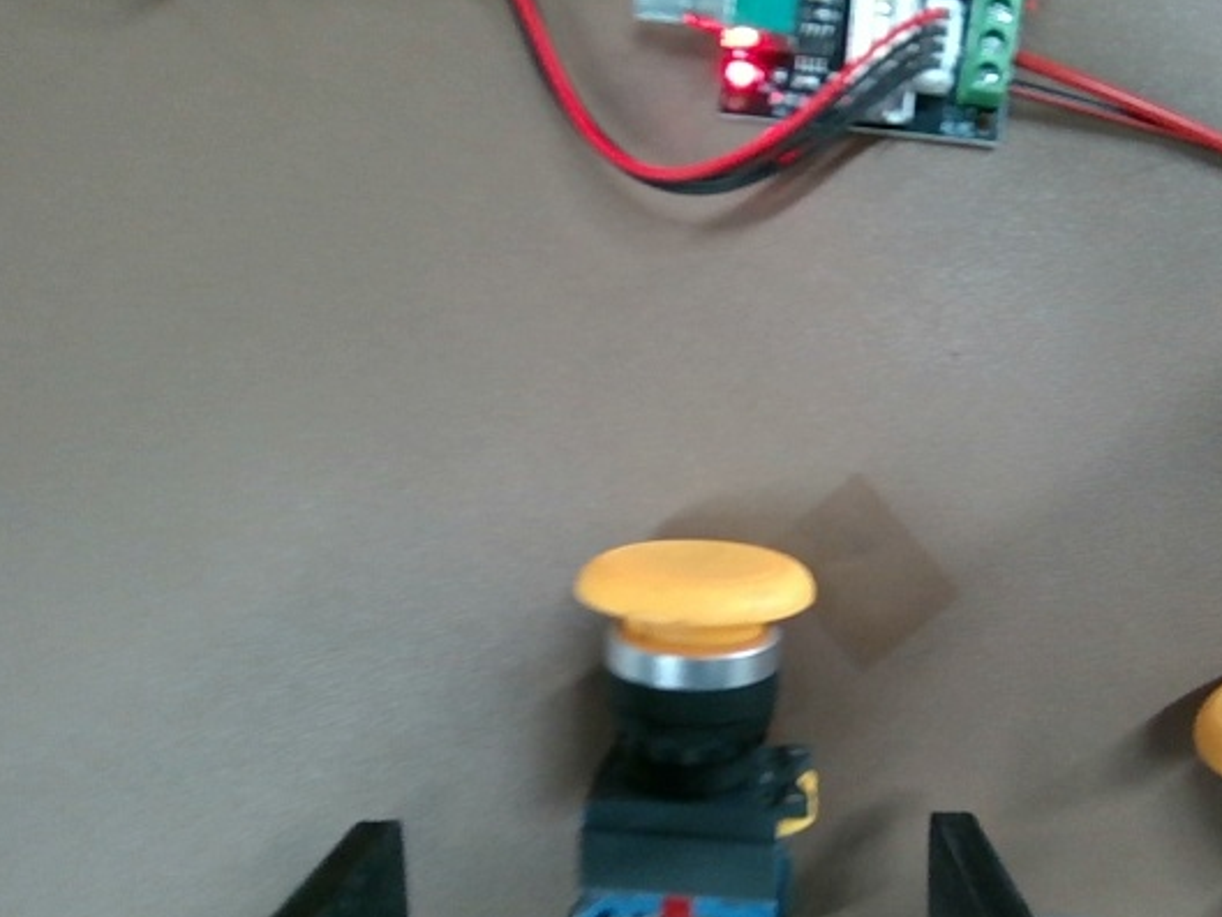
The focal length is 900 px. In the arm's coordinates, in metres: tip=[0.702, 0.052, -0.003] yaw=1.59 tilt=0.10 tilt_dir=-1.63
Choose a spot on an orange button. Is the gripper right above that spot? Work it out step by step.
Orange button: at (689, 777)
Spot straight below the gripper: (671, 838)
Error right in the image ≈ 0.005 m
Error up in the image ≈ 0.018 m
Image right, in the arm's axes = (cos(yaw), sin(yaw)) = (cos(1.59), sin(1.59)) = (-0.019, 1.000)
Image up, in the arm's axes = (-sin(yaw), cos(yaw)) = (-1.000, -0.019)
Move = error right * image right + error up * image up = 0.005 * (-0.019, 1.000) + 0.018 * (-1.000, -0.019) = (-0.018, 0.005) m
New position = tip + move = (0.702, 0.052) + (-0.018, 0.005) = (0.684, 0.057) m
Length of the move = sqrt((-0.018)^2 + 0.005^2) = 0.019 m
Lined up (within 0.02 m)? 0.019 < 0.02, so yes
